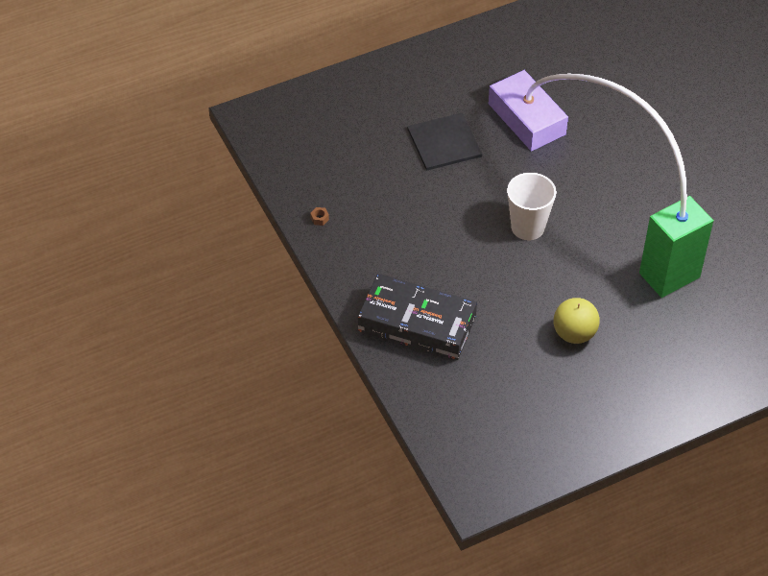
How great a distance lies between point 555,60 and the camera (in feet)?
9.87

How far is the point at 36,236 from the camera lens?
3.65m

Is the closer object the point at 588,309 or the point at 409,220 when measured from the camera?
the point at 588,309

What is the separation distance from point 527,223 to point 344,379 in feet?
2.68

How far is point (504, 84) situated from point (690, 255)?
1.536 ft

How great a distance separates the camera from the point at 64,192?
3.72m

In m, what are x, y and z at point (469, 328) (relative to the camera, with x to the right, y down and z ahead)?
(0.130, 0.062, 2.653)

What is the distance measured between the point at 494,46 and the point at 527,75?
133 mm

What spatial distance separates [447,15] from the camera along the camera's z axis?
159.22 inches

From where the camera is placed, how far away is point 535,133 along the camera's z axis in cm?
284.9

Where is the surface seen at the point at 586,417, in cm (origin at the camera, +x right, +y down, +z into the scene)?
(29.6, 18.9, 256.7)

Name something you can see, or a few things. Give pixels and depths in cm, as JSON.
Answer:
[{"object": "tile", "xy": [444, 141], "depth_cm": 288.5}, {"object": "cup", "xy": [530, 204], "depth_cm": 278.0}]

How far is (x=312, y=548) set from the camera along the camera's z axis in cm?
320.4

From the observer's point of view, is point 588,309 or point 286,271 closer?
point 588,309

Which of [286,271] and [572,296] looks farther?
[286,271]

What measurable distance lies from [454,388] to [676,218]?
0.42m

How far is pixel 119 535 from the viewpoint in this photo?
3.22m

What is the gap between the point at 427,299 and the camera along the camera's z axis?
264.9cm
